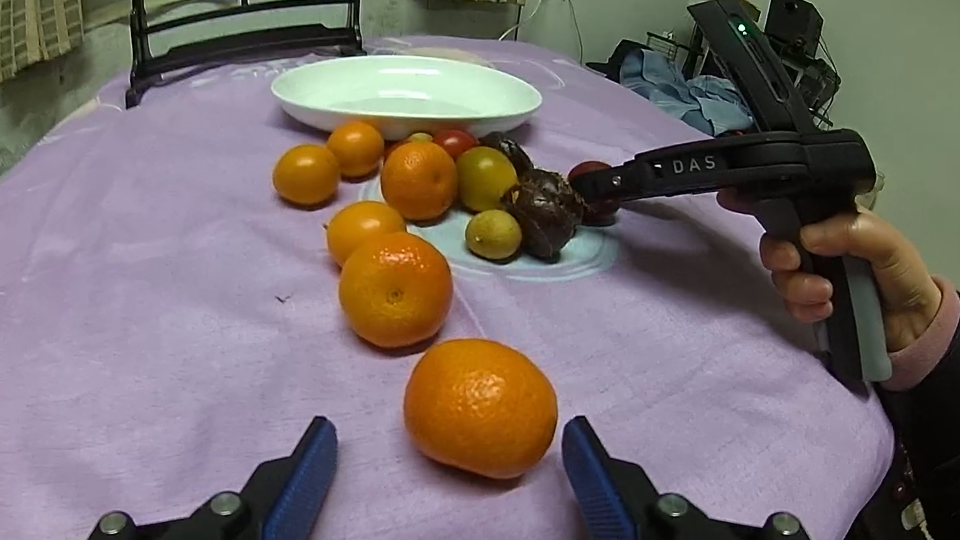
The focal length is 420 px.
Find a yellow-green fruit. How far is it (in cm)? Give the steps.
Position in the image: (493, 233)
Edges: (466, 225), (521, 244)
Span in the image = sqrt((521 - 466)^2 + (244 - 225)^2) = 58 px
Actual span ≈ 2.8 cm
Distance = focal length * actual span / span in the image = 420 * 2.8 / 58 = 20.3 cm
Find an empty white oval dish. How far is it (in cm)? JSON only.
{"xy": [407, 117], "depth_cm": 26.0}
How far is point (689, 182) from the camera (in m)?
0.16
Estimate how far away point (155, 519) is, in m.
0.10
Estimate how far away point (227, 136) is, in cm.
29.8
